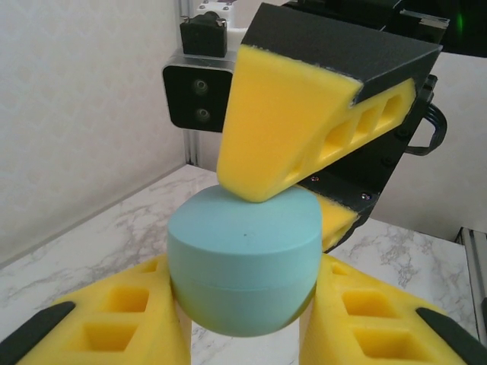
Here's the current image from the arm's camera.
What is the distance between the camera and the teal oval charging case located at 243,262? 6.3 cm
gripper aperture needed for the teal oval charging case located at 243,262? 3.7 cm
